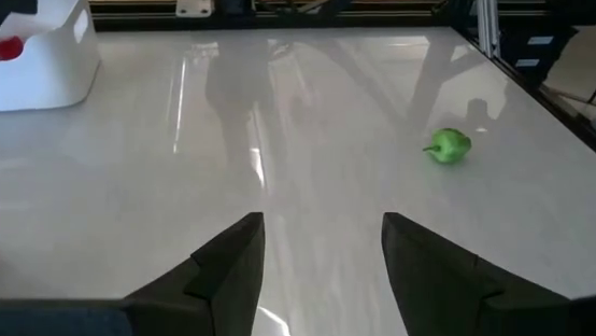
1. camera to point (395, 33) distance pls
540 mm
2. distance camera point (17, 237)
249 mm
3. Is point (514, 102) nearer to the point the photo was taken from than point (130, 200)? Yes or no?
No
4. What distance is point (304, 207) from the camera at?
286 mm
5. How far is point (463, 153) from me, looking through this camera?
327 mm
6. Estimate depth: point (557, 175).
335 mm
